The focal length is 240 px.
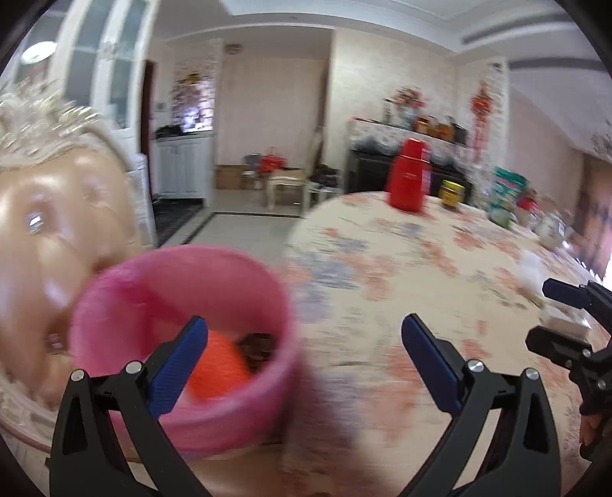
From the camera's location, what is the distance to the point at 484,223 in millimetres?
725

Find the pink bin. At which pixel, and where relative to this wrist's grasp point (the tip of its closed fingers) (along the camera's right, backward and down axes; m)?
(172, 280), offset (-0.179, -0.150, 0.005)

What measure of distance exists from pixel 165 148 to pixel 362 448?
11.145 ft

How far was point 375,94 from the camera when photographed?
2.268m

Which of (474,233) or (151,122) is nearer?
(474,233)

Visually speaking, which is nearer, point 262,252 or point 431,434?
point 431,434

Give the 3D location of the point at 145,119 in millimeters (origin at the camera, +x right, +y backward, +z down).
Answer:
(-2044, -2142, -1690)

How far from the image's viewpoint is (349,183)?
247.2 cm

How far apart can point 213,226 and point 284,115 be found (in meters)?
2.373

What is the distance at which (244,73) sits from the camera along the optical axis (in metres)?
3.110

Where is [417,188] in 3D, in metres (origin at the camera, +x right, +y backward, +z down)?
(0.351, -0.666, -0.198)

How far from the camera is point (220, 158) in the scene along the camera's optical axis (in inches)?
149.51

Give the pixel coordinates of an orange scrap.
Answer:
(218, 367)

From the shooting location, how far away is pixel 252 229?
2.401 m

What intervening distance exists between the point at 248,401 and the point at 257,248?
198.4cm

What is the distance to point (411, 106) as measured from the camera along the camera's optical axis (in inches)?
84.82

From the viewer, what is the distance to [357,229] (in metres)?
0.513

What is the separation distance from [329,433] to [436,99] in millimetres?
3396

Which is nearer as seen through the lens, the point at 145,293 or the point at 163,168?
the point at 145,293
